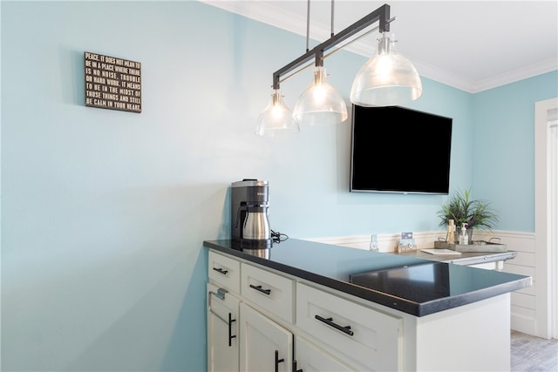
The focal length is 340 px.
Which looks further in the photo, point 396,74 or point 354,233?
point 354,233

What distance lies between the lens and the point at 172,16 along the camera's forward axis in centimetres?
200

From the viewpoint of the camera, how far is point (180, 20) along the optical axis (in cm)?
203

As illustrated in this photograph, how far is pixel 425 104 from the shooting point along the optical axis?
3.21 m

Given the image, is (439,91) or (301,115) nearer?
(301,115)

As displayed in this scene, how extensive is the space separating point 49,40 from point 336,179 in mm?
1934

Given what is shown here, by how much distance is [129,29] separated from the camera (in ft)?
6.15

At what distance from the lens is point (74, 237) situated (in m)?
1.71

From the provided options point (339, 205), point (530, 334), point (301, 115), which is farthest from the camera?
point (530, 334)

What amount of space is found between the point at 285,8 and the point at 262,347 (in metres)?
2.02

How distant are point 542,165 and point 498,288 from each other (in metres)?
2.81

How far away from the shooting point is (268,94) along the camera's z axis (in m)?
2.32

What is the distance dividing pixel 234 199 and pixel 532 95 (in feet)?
9.86

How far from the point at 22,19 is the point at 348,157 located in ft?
6.92

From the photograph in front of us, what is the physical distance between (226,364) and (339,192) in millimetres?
1420

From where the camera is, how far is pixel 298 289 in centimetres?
125

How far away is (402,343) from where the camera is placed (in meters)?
0.88

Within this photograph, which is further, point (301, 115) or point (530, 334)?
point (530, 334)

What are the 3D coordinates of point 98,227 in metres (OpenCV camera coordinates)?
(-0.92, 0.21, 1.76)

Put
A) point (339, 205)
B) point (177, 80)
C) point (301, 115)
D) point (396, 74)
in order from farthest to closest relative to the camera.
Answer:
point (339, 205) → point (177, 80) → point (301, 115) → point (396, 74)

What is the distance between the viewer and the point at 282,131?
186 centimetres

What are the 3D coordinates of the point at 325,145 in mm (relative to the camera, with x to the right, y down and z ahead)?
(347, -299, 2564)

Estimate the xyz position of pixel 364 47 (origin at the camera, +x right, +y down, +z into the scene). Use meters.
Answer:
(0.68, -1.11, 2.75)
